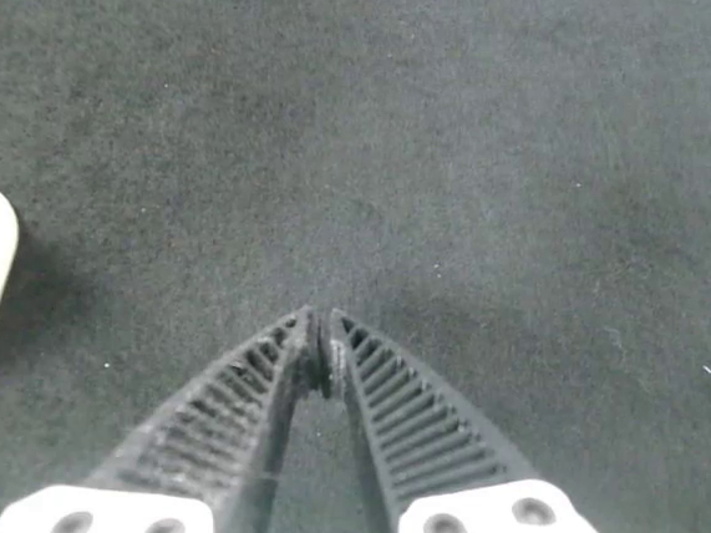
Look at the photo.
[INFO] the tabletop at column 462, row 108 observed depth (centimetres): 18.6
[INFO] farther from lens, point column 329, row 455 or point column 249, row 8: point column 249, row 8
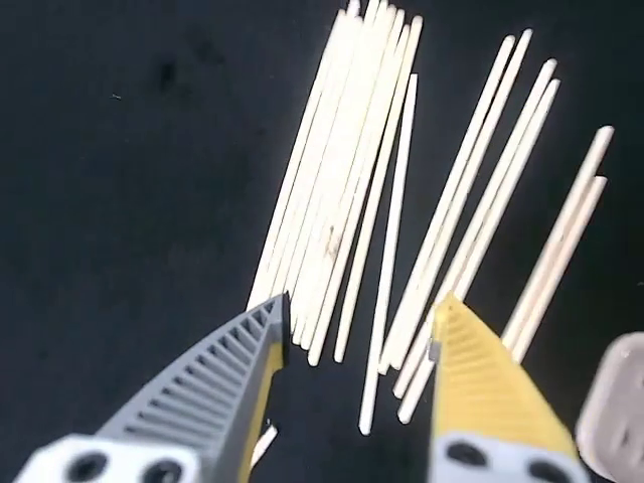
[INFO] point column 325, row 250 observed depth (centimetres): 24.6
